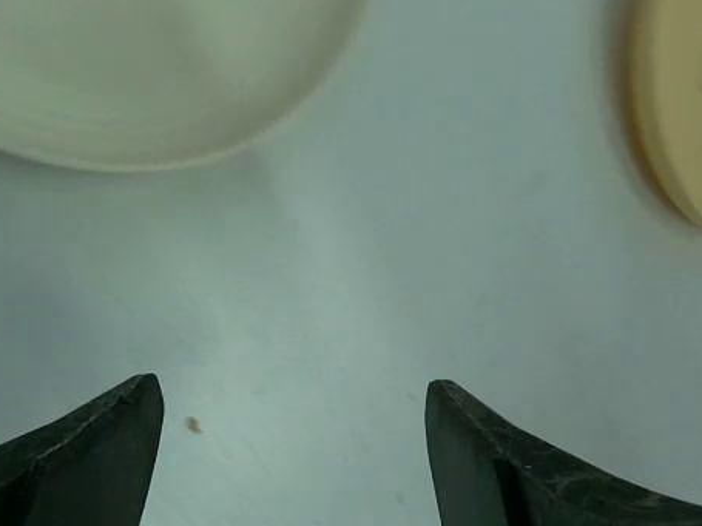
The camera depth at the cream plate at <119, 59> is 21 cm.
The side offset from the fingertips to the cream plate at <119, 59> works out to 6 cm left.
